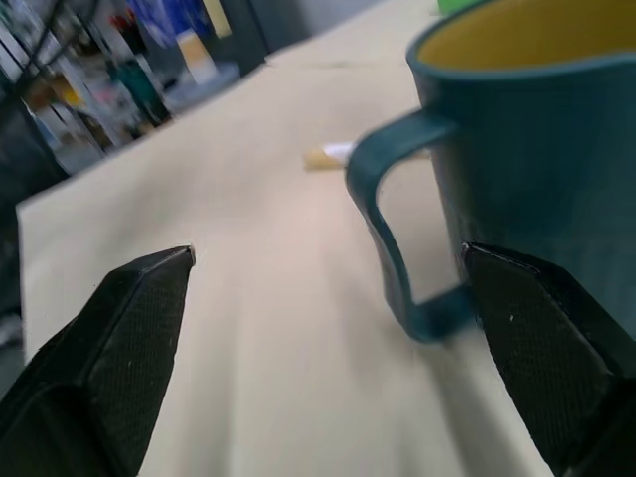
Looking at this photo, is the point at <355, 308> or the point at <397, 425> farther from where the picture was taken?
Of the point at <355, 308> and the point at <397, 425>, the one sitting further away is the point at <355, 308>.
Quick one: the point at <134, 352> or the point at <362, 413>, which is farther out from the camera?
Comparing the point at <362, 413> with the point at <134, 352>, the object at greater depth is the point at <362, 413>.
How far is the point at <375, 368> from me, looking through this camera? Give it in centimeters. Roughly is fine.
From where the picture was taken, the point at <375, 368> is about 15 cm away.
